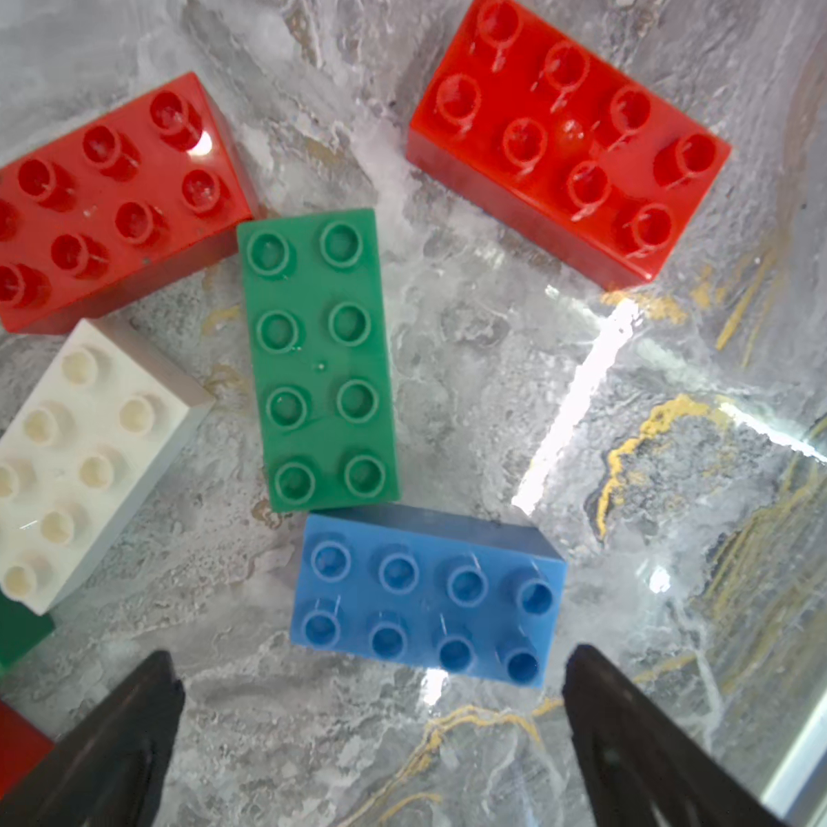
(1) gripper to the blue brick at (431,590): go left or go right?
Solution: Compared with the jaws, the blue brick at (431,590) is off to the right.
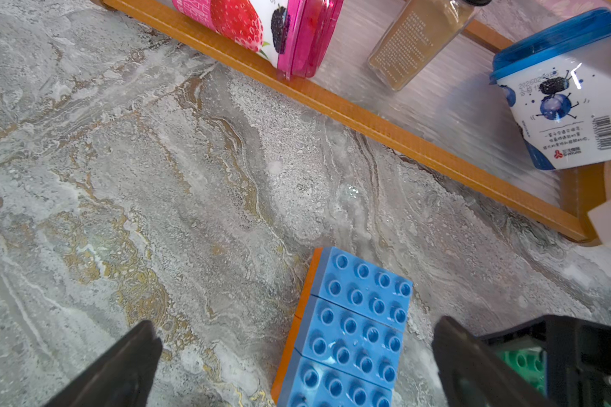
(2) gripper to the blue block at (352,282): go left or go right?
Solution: Compared with the jaws, the blue block at (352,282) is off to the right.
